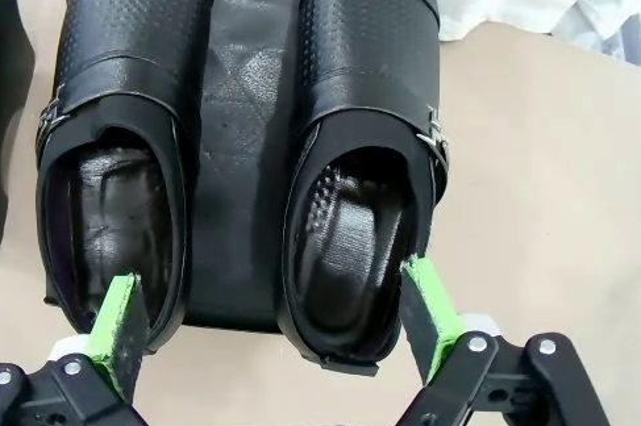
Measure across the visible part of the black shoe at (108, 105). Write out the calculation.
True span ≈ 7.0 cm
Opposite edges: (53, 101), (199, 114)
Span in pixels = √((199 - 53)² + (114 - 101)²) = 147 px
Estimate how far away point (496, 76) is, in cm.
40.4
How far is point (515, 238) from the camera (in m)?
0.372
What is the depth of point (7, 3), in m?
0.288
